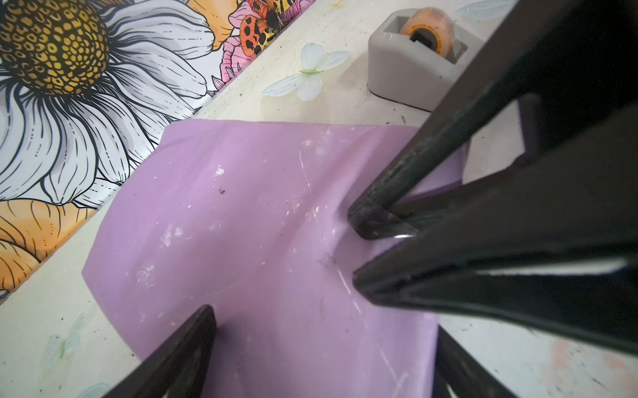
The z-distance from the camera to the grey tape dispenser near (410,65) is 7.4 inches.
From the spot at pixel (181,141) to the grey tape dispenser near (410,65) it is 7.5 inches.
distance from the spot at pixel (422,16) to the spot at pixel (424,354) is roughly 8.4 inches
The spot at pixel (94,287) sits 5.3 inches from the camera.
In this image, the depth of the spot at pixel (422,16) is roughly 6.9 inches.
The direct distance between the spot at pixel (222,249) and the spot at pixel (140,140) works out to 12.4 inches.
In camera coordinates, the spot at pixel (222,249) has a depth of 4.4 inches.
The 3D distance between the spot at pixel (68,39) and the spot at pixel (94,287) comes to 10.5 inches.
